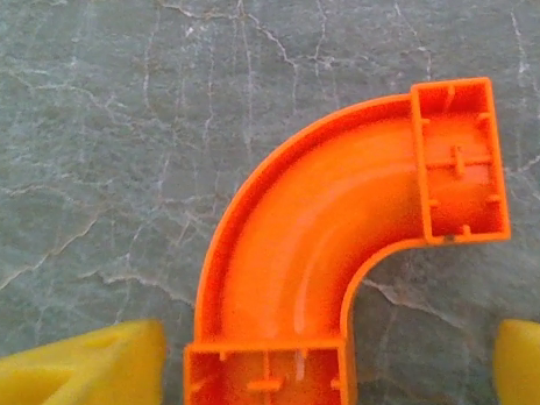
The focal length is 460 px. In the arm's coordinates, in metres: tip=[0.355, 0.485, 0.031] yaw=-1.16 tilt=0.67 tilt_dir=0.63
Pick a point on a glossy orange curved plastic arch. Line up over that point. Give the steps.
Glossy orange curved plastic arch: at (392, 173)
Going straight down, the gripper lands at: (331, 341)
Error right in the picture ~ 0.013 m
Error up in the picture ~ 0.033 m
Picture right, in the arm's axes = (cos(yaw), sin(yaw)) = (cos(-1.16), sin(-1.16)) = (0.399, -0.917)
Picture up, in the arm's axes = (-sin(yaw), cos(yaw)) = (0.917, 0.399)
Move = error right * picture right + error up * picture up = 0.013 * (0.399, -0.917) + 0.033 * (0.917, 0.399) = (0.035, 0.001) m
Goal = tip + move = (0.355, 0.485) + (0.035, 0.001) = (0.390, 0.486) m
Length of the move = sqrt(0.035**2 + 0.001**2) = 0.035 m
Lined up before the move (within 0.02 m)? 0.035 >= 0.02, so no
